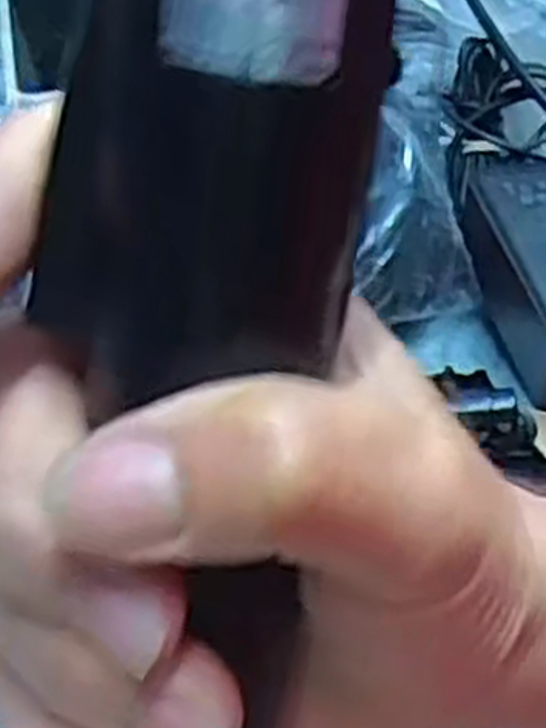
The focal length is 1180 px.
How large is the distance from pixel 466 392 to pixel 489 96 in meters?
0.22

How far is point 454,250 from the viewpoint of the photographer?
56.3 cm

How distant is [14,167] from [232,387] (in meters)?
0.04

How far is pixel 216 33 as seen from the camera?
0.14 m

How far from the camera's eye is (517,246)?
0.55 metres

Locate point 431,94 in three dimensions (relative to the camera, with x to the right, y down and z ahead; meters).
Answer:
(0.091, -0.154, 0.662)

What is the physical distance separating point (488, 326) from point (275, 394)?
43.8 centimetres

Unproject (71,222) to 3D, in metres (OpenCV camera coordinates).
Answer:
(-0.027, -0.019, 0.164)

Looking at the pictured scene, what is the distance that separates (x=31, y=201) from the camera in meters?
0.16

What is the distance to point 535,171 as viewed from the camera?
0.58 metres

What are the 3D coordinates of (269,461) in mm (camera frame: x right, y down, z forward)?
(0, 12, 146)

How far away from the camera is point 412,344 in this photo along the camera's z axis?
574 millimetres

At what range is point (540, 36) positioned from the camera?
64.6 cm

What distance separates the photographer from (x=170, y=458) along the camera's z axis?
0.15 m

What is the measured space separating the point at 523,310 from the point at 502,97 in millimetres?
155

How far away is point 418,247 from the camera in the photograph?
21.52 inches
